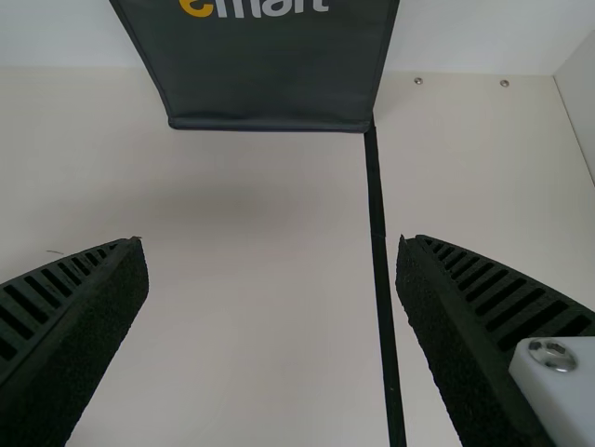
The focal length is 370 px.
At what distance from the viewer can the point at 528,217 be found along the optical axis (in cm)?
48.1

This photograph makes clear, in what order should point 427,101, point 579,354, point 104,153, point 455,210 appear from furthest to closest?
point 427,101 → point 104,153 → point 455,210 → point 579,354

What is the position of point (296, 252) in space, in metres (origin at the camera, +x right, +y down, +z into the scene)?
(-0.003, 0.037, 0.457)

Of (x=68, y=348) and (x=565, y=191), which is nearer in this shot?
(x=68, y=348)

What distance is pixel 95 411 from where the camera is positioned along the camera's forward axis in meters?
0.38

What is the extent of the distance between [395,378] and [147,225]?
35.1cm

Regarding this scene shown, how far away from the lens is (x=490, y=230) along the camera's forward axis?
472 mm

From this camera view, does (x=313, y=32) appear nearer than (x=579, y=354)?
No

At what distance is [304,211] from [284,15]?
227 millimetres

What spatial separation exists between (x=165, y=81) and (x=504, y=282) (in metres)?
0.48

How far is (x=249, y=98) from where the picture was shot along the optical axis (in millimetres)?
488

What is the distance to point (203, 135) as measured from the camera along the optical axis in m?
0.53

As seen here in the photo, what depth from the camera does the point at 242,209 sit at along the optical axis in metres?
0.48

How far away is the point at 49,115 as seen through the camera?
21.46 inches

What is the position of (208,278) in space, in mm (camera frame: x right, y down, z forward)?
(-108, 67, 441)

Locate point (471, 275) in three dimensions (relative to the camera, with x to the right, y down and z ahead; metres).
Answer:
(0.043, 0.013, 0.090)

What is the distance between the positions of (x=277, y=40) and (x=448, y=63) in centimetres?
31.5

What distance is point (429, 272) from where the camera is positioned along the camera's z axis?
9.4cm

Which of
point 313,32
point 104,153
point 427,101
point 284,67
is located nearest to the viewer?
point 313,32

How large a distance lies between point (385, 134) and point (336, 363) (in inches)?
12.84

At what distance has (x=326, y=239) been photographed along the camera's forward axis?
46.4cm

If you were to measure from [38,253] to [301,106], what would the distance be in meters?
0.39

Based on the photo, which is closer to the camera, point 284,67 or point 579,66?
point 284,67
